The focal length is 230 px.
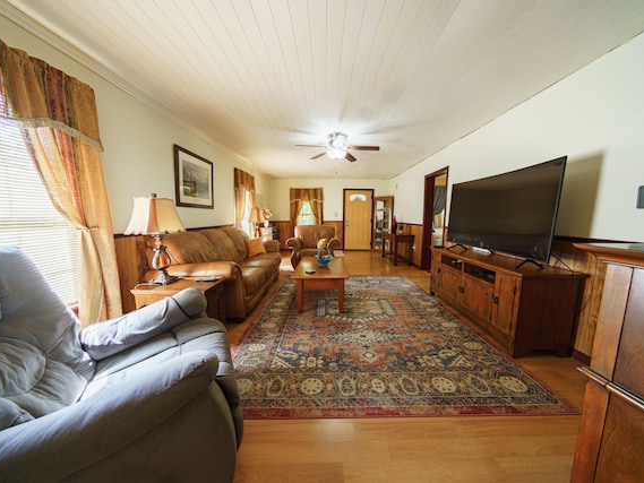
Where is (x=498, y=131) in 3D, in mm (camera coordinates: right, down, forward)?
(2045, -1258, 2492)

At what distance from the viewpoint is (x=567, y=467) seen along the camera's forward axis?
0.99m

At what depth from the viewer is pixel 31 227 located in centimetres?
160

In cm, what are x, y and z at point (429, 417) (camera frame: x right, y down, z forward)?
(62, 101, 126)

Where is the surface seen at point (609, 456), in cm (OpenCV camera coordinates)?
(87, 64, 63)

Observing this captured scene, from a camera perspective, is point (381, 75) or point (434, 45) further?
point (381, 75)

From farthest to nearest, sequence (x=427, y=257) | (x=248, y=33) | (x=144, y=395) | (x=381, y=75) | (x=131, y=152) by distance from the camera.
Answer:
(x=427, y=257) > (x=131, y=152) > (x=381, y=75) > (x=248, y=33) > (x=144, y=395)

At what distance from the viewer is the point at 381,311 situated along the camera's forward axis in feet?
8.50

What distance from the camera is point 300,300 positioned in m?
2.61

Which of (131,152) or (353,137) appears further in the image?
(353,137)

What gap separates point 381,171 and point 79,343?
558 centimetres

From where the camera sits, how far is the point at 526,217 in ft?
6.12

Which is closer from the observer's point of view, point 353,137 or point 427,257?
point 353,137

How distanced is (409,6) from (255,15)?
0.89 meters

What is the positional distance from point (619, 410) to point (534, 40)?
2.05 meters

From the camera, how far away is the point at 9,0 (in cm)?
137

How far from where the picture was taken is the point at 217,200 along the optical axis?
156 inches

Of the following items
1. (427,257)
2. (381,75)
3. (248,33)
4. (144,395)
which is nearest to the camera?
(144,395)

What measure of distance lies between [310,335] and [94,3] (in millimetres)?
2632

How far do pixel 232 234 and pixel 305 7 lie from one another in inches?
119

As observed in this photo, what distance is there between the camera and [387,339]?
203cm

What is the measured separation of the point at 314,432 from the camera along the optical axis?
1224 mm

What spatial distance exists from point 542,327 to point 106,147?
3.89 meters
